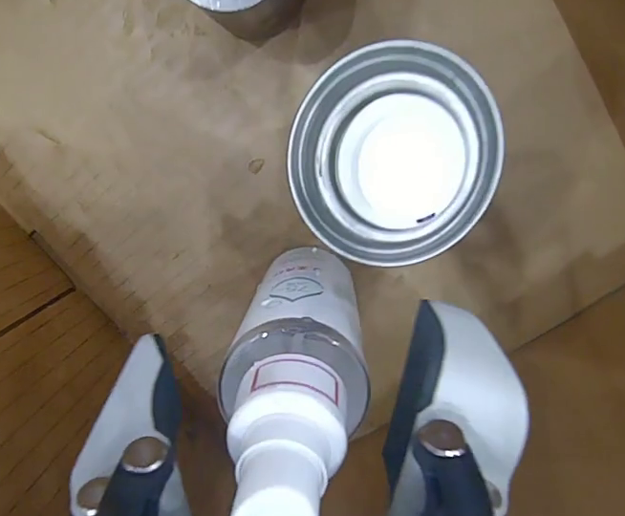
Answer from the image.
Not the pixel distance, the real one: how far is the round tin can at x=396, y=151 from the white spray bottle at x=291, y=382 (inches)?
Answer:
The distance is about 3 in.
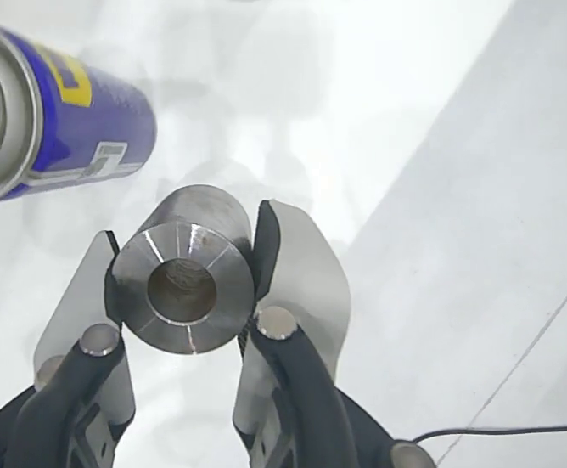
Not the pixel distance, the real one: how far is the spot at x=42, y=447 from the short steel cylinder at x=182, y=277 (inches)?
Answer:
The distance is about 2 in.
